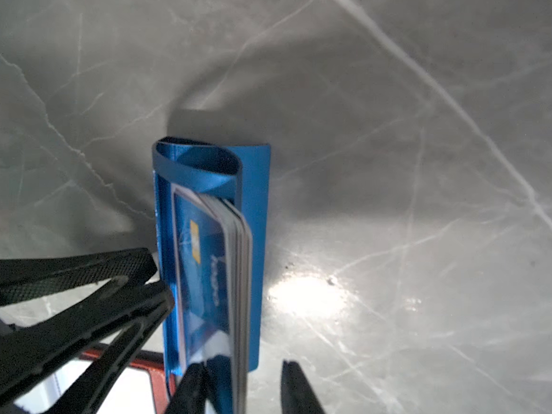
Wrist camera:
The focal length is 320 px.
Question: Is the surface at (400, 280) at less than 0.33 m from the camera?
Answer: Yes

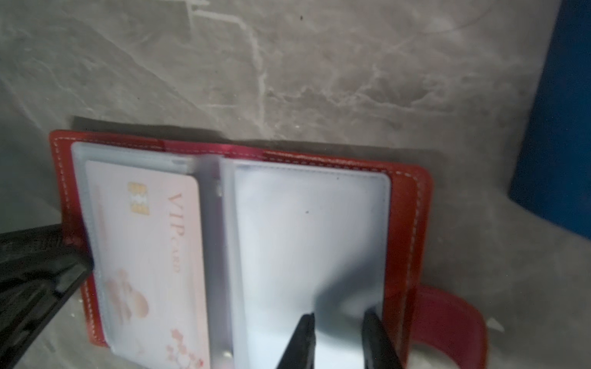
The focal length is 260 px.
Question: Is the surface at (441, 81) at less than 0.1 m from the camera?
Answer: Yes

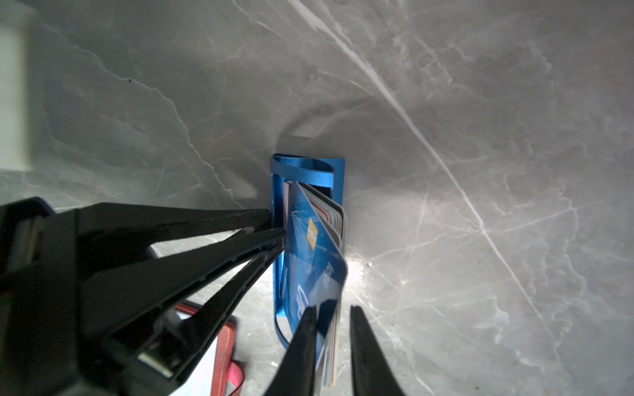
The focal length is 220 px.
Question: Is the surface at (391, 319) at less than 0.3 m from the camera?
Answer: Yes

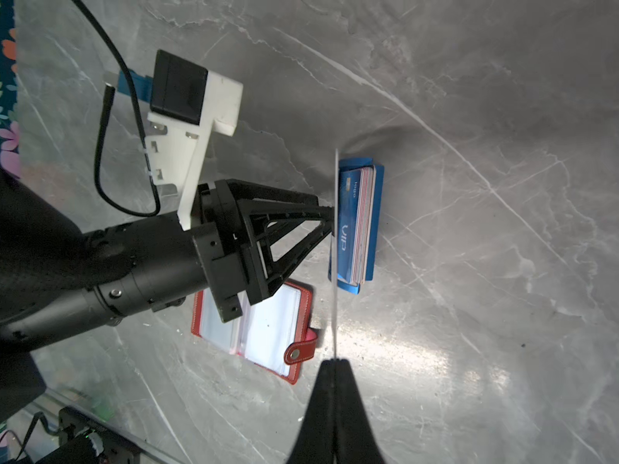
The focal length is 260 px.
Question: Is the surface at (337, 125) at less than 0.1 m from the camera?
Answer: No

